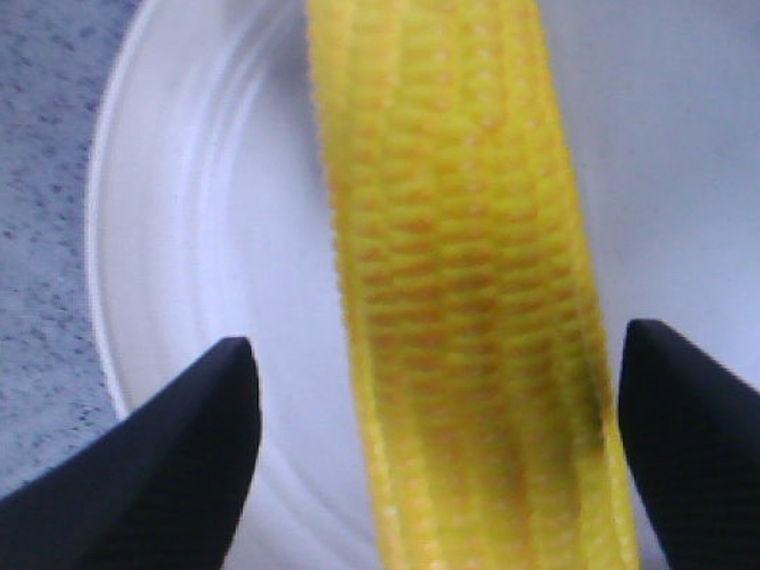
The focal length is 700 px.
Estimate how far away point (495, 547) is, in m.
0.115
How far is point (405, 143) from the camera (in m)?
0.110
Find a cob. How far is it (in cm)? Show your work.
Pixel: (453, 255)
Edge pixels: (335, 249), (581, 212)
Span in pixels = sqrt((581 - 335)^2 + (249 - 212)^2) = 249 px
Actual span: about 4.3 cm
Depth = focal length * actual span / span in pixels = 700 * 4.3 / 249 = 12.1 cm
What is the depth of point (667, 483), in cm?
9.9
